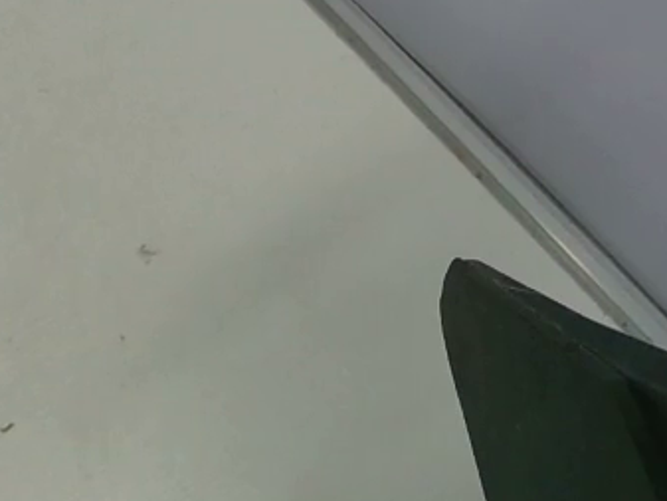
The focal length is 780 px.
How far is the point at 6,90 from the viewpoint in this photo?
47.4cm

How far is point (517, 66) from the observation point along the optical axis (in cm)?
44.2

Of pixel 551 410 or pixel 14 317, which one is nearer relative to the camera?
pixel 551 410

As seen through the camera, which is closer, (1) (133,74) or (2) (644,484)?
(2) (644,484)

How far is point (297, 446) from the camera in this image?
403 millimetres

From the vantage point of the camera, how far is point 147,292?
1.405 feet

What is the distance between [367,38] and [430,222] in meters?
0.14

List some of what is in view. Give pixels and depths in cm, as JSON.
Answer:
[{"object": "metal rail", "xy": [424, 100], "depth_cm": 48.9}]

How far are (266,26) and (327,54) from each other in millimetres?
46

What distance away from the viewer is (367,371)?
418 millimetres

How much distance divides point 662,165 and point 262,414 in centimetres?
23.4

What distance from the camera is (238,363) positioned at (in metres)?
0.42

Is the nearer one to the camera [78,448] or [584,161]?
[78,448]

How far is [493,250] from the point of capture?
448 mm

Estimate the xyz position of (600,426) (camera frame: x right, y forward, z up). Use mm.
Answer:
(30, 96, -20)

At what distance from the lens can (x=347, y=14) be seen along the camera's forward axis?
0.51 meters

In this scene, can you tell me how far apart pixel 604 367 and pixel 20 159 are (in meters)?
0.43

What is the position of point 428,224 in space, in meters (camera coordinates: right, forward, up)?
(0.052, 0.452, 0.015)
